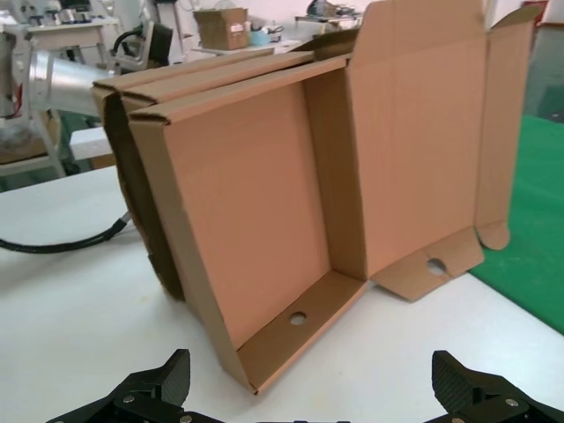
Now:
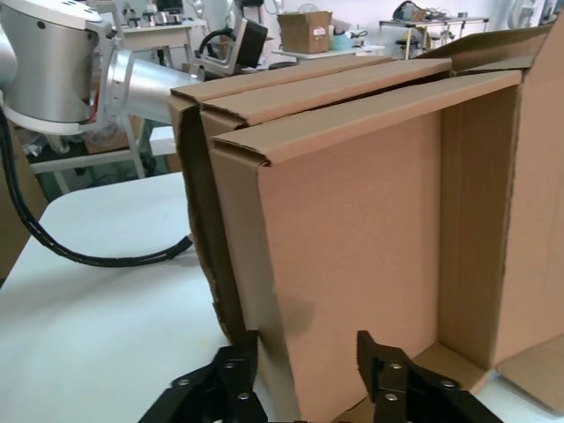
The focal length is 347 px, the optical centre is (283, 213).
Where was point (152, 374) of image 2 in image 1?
[102, 328]
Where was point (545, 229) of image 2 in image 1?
[386, 169]
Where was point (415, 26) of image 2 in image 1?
[328, 21]
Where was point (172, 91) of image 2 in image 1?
[94, 83]
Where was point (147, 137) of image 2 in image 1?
[67, 142]
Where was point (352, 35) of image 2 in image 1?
[269, 31]
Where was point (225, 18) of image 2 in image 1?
[138, 15]
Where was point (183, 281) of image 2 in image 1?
[122, 256]
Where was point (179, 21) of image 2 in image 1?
[88, 19]
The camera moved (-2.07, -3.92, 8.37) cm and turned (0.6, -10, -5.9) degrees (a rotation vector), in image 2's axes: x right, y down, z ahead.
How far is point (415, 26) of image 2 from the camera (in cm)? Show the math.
Same point in image 1: (328, 21)
Lens distortion: small
With the camera's turn undone = (328, 21) rotated by (-0.6, 10, 5.9) degrees = (412, 26)
Parallax in x = 412 - 415 = -3 px, too small to triangulate
Estimated depth ≈ 387.8 cm
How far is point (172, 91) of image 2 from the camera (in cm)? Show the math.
Same point in image 1: (94, 83)
Lens distortion: small
With the camera's turn undone = (94, 83) rotated by (-0.6, 10, 5.9) degrees = (180, 82)
Parallax in y = 82 - 91 = -9 px, too small to triangulate
Estimated depth ≈ 23.9 cm
